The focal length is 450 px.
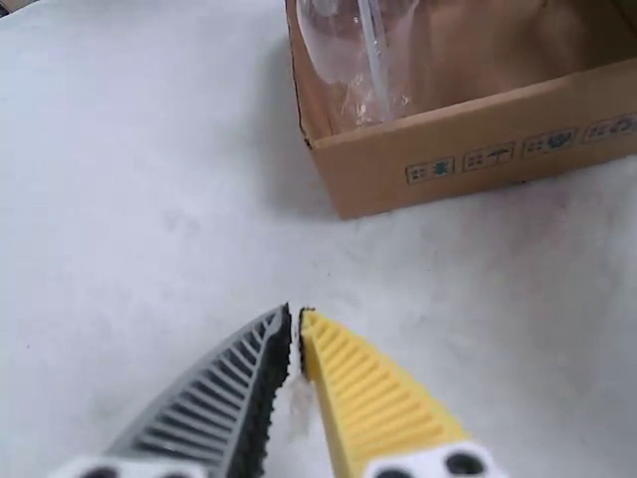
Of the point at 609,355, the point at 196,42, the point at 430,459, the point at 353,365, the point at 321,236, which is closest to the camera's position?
the point at 430,459

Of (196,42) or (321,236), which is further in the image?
(196,42)

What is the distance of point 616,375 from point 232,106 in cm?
23.6

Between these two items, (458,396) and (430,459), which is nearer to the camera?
(430,459)

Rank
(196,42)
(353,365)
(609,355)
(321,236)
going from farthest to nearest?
(196,42) → (321,236) → (609,355) → (353,365)

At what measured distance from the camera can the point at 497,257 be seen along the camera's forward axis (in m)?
0.180

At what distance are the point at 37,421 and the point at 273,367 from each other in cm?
16.3

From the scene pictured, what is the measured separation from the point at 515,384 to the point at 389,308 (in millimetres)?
53

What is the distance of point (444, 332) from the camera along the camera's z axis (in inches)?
6.78

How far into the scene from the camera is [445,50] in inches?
9.47

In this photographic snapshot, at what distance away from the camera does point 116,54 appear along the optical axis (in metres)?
0.348

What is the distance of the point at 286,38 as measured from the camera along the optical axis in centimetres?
29.4

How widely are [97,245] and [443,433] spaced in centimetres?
22.7

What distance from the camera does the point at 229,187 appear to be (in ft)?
0.800

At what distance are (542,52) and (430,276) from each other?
13.0 cm

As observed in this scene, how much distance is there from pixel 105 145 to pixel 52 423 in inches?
6.80

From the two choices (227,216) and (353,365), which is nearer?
(353,365)

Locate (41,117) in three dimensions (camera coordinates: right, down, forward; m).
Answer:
(-0.209, -0.093, 0.337)

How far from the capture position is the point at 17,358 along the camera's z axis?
0.231 metres

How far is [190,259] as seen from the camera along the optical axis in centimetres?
22.8

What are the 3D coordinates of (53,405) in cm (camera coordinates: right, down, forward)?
(-12.5, 7.7, 21.0)

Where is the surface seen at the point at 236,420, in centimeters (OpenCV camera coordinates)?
(-1.7, 3.6, 8.9)

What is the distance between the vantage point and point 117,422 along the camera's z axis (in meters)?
0.195
